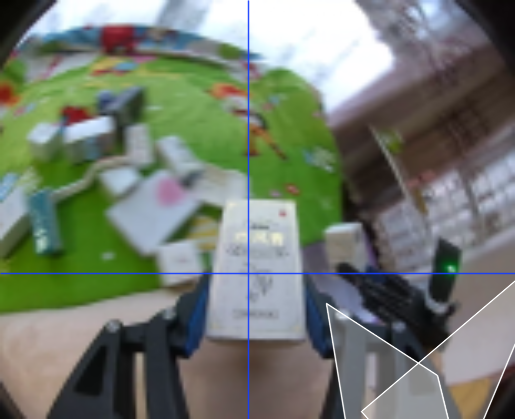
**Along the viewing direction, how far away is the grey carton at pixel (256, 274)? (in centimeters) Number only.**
10.7

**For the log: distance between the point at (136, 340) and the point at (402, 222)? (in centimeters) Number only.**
183.5

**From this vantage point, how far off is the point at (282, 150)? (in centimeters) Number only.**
41.9

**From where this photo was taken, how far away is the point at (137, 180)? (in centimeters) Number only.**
18.7

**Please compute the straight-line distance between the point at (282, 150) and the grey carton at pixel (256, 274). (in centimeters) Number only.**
37.0

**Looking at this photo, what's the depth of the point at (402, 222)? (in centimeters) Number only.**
134.5

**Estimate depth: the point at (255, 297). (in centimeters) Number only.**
9.8

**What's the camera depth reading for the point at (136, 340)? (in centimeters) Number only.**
6.2

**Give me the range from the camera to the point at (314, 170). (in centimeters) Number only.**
43.5

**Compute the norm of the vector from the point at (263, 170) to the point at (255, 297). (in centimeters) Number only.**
30.0

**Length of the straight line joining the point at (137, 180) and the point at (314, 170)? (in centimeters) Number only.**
37.1

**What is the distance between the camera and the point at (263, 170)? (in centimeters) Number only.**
36.4

